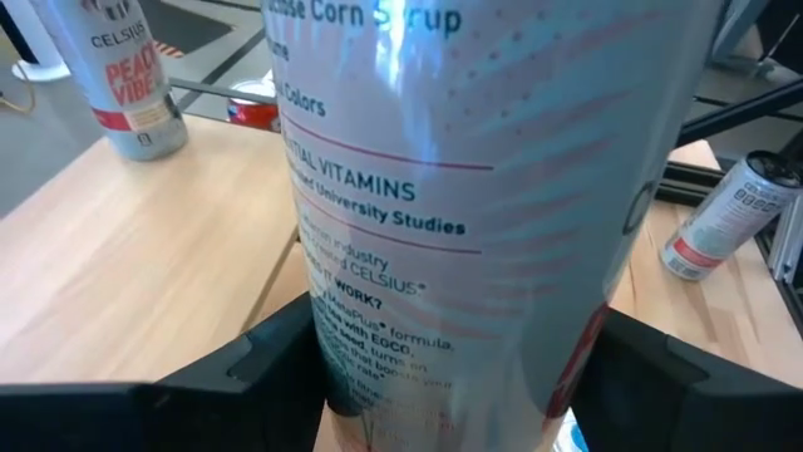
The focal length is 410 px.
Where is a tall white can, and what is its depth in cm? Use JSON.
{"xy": [483, 114], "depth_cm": 4.5}
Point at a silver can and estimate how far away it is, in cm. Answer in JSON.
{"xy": [98, 30], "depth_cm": 25.3}
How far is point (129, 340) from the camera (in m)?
0.234
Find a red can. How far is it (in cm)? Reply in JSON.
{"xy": [255, 114], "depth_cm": 44.7}
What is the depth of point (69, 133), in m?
1.802
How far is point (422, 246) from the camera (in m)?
0.054
